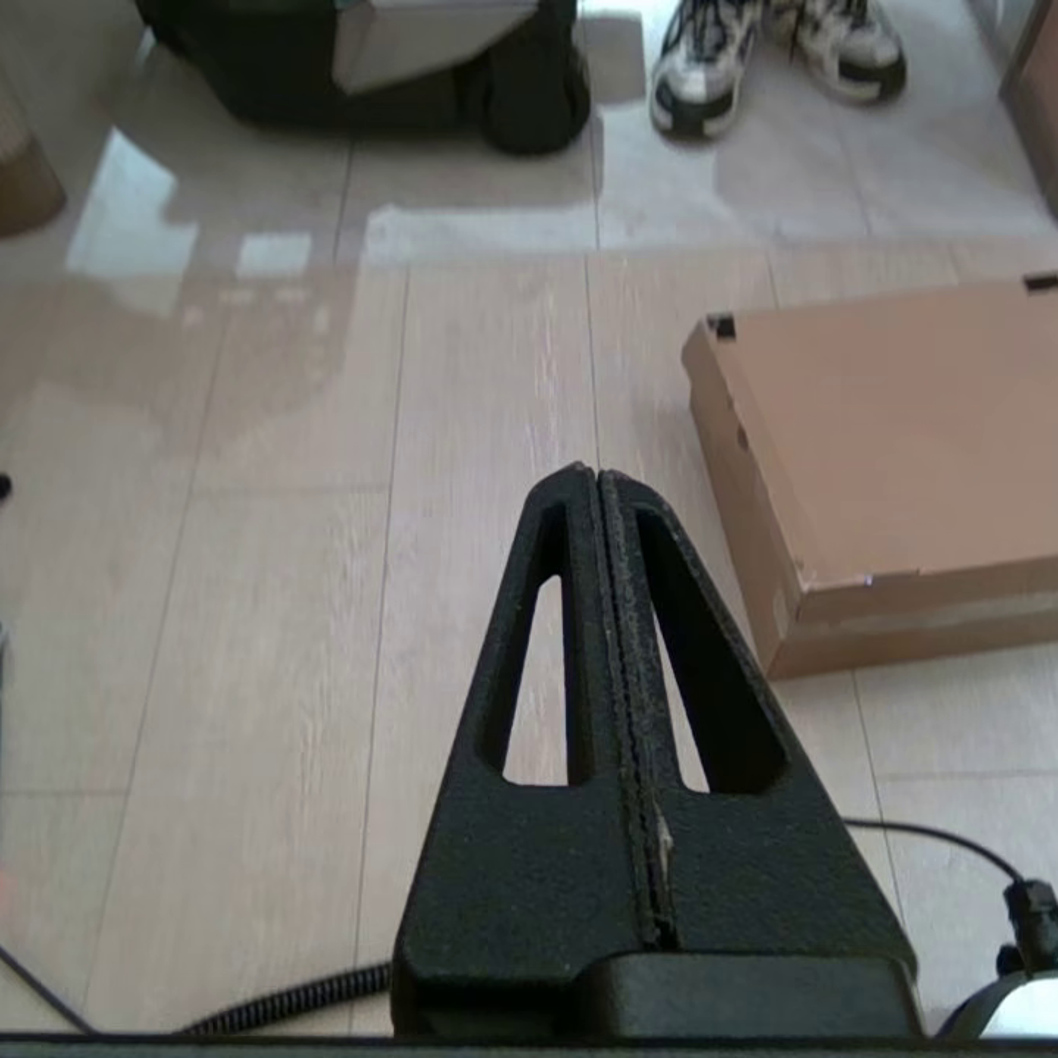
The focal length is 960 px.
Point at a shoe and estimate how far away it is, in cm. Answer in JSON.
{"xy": [697, 63], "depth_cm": 115.6}
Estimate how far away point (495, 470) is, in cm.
94.5
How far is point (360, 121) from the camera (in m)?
1.159
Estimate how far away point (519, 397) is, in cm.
99.0
